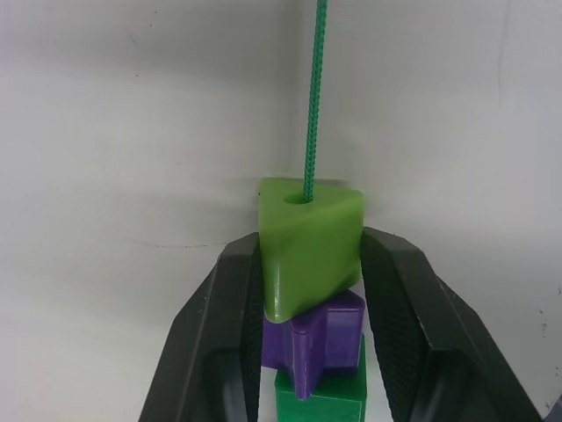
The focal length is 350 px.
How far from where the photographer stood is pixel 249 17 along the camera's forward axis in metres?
0.090

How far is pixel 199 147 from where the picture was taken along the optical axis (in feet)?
0.347

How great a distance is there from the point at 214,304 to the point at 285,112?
0.186 ft

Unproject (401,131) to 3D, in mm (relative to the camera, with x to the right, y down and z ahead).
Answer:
(34, -22, 96)

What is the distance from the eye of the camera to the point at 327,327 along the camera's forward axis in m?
0.097

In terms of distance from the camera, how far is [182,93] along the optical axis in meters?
0.101

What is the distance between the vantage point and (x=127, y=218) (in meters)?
0.121

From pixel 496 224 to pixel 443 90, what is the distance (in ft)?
0.143

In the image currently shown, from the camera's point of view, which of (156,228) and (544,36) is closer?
(544,36)

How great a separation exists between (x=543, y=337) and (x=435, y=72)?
95mm

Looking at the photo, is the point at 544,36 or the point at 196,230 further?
the point at 196,230

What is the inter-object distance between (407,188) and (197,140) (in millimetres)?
65

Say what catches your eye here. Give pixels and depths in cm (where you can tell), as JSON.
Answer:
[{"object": "green lace", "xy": [311, 131]}, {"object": "purple block", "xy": [318, 344], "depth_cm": 9.6}, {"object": "darker green block", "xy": [321, 401], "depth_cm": 10.3}, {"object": "light green block", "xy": [309, 245], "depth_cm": 8.7}]

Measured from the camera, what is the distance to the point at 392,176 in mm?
101

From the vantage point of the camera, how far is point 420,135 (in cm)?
9.6

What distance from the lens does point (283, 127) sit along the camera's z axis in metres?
0.099

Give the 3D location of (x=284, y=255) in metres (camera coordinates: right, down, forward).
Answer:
(0.001, 0.011, 0.085)
